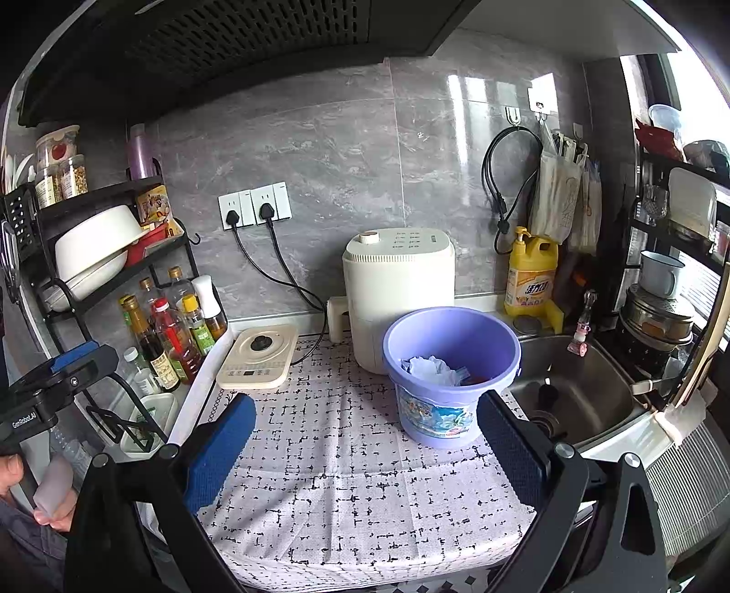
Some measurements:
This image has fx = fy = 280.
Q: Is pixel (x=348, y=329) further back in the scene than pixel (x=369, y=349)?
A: yes
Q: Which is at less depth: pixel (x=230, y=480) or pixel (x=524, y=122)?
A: pixel (x=230, y=480)
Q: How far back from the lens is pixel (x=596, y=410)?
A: about 49.7 cm
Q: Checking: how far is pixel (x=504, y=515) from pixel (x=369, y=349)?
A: about 37.8 cm
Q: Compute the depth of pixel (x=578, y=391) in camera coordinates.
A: about 57.1 cm
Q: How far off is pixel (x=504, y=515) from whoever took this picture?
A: about 27.3 cm
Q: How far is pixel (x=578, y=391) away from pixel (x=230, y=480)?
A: about 82.3 cm
